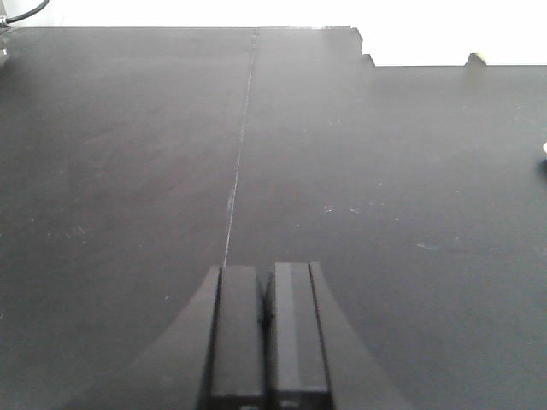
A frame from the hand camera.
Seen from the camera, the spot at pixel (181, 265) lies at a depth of 29.9 centimetres.
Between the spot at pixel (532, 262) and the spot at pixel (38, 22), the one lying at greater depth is the spot at pixel (38, 22).
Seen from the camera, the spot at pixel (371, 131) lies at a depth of 45.0 centimetres.
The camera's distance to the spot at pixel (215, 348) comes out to 8.5 centimetres.
